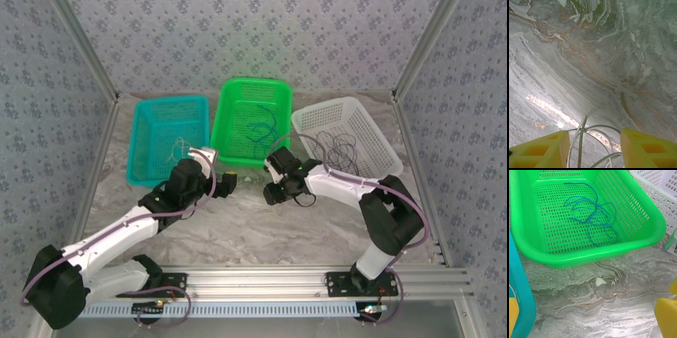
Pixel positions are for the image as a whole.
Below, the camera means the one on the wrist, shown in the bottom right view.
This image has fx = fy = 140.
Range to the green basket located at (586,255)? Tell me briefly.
The distance from the camera to the green basket located at (586,255) is 18.8 cm.
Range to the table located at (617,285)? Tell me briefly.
The distance from the camera to the table located at (617,285) is 27.9 cm.
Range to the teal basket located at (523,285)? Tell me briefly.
The distance from the camera to the teal basket located at (523,285) is 14.2 cm.
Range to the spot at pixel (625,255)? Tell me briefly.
The distance from the camera to the spot at pixel (625,255) is 32.3 cm.
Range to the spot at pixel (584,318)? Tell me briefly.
The distance from the camera to the spot at pixel (584,318) is 23.4 cm.
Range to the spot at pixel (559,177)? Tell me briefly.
The distance from the camera to the spot at pixel (559,177) is 42.3 cm.
